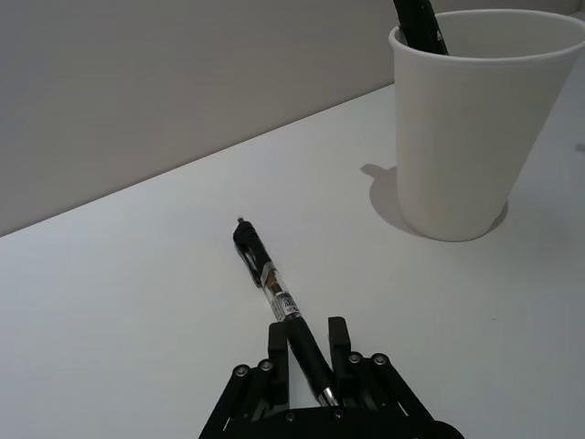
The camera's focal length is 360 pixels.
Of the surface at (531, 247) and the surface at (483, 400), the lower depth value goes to the surface at (483, 400).
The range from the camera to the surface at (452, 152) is 189 millimeters.
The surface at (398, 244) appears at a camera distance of 246 millimeters.
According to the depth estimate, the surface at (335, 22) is 352 millimeters from the camera.
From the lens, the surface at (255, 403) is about 137 millimeters away.
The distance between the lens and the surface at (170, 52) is 284 millimeters.
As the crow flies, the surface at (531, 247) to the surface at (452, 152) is 102 millimeters.
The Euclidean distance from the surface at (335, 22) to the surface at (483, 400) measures 335 millimeters.
